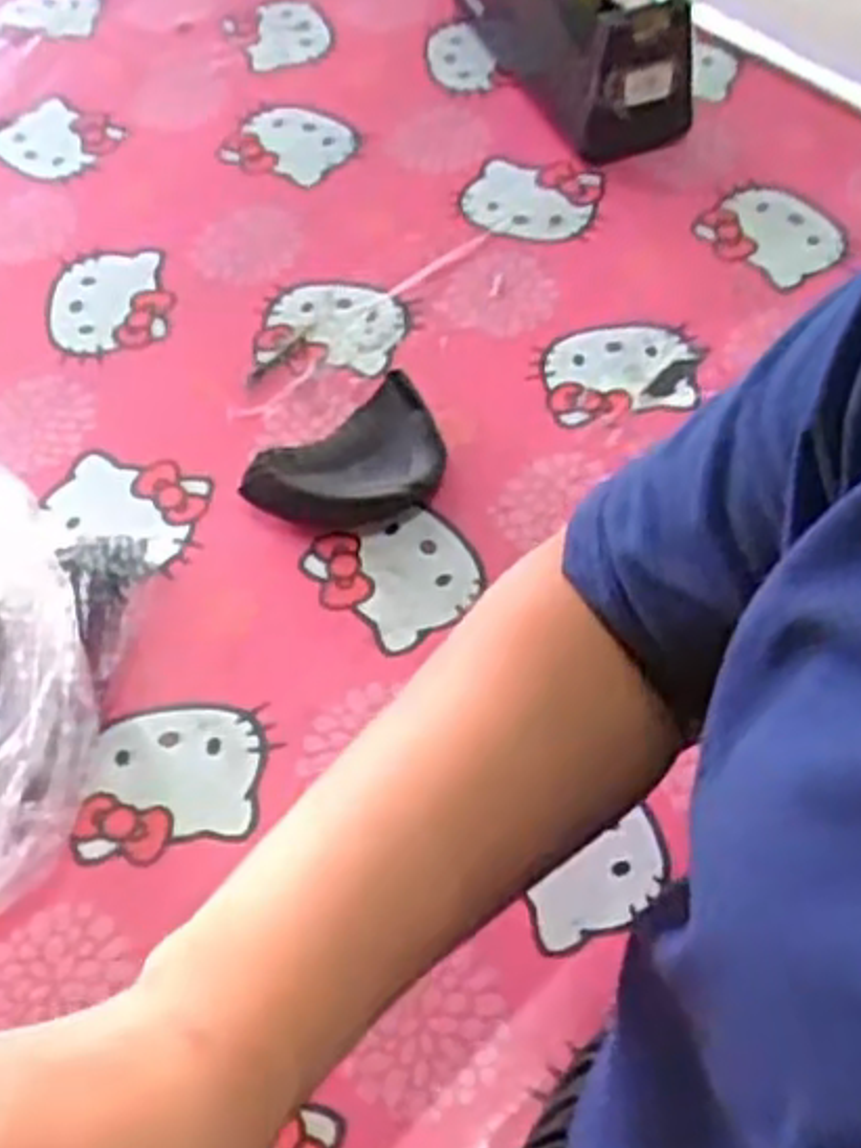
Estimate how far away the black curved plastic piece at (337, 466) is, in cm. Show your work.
Edge pixels: (247, 501), (420, 395)
True span ≈ 10.2 cm
Span in pixels = √((420 − 247)² + (501 − 395)²) = 203 px
Focal length ≈ 1250 px
Distance = focal length × true span / span in pixels = 1250 × 10.2 / 203 = 62.8 cm
